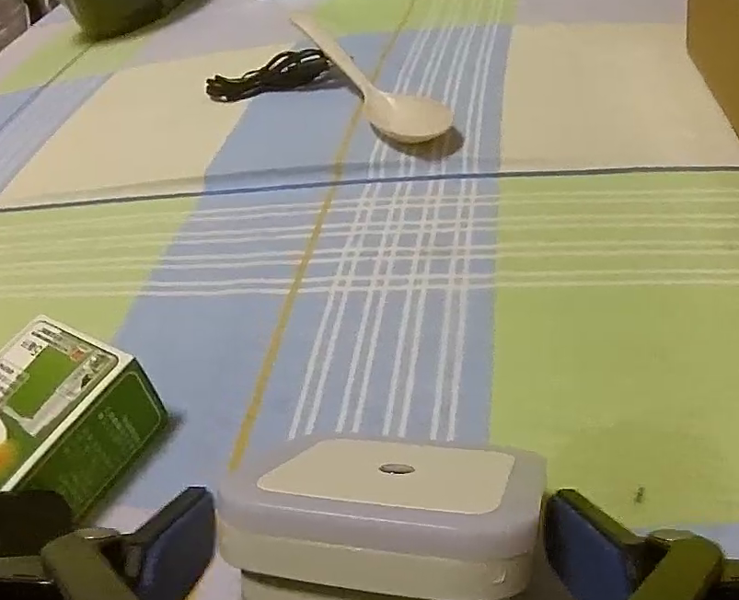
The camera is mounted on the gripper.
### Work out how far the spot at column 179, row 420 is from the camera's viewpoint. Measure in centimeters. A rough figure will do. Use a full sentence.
The spot at column 179, row 420 is at a depth of 22 cm.

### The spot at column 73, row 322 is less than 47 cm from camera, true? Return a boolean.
True

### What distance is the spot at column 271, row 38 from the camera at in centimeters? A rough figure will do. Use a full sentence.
The camera is separated from the spot at column 271, row 38 by 46 cm.

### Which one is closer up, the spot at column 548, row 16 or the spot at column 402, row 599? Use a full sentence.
In the comparison between the spot at column 548, row 16 and the spot at column 402, row 599, the closer to the camera is the spot at column 402, row 599.

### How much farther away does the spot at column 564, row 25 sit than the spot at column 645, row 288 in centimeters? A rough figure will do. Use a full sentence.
With the spot at column 645, row 288 set to zero depth, the spot at column 564, row 25 sits at 18 cm.

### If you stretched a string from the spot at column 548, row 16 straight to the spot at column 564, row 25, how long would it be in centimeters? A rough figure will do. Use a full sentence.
The distance separating the spot at column 548, row 16 and the spot at column 564, row 25 is roughly 2 cm.

